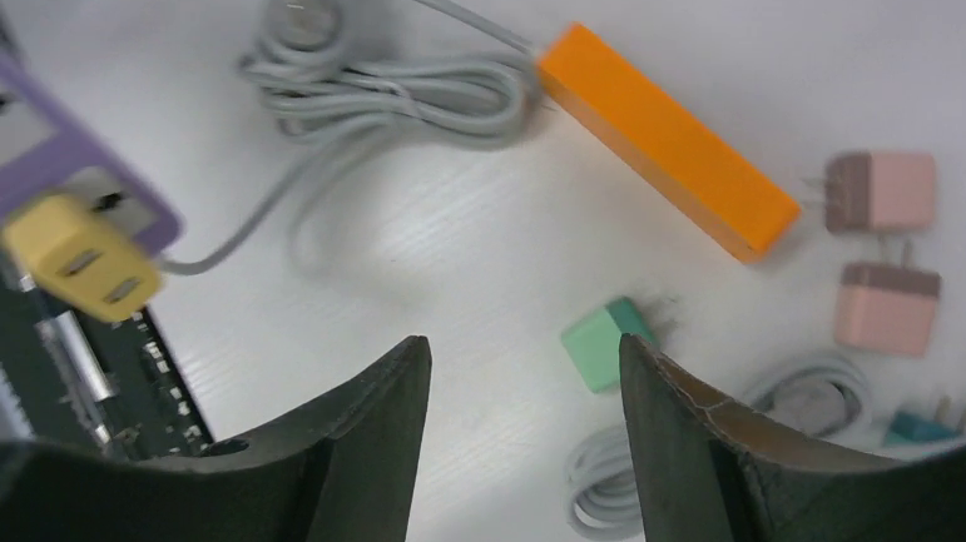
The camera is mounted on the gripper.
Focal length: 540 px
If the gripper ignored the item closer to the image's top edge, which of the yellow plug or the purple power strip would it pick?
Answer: the yellow plug
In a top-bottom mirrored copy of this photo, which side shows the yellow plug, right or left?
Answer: left
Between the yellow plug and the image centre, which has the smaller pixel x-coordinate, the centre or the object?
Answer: the object
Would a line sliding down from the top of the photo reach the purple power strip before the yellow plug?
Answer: yes
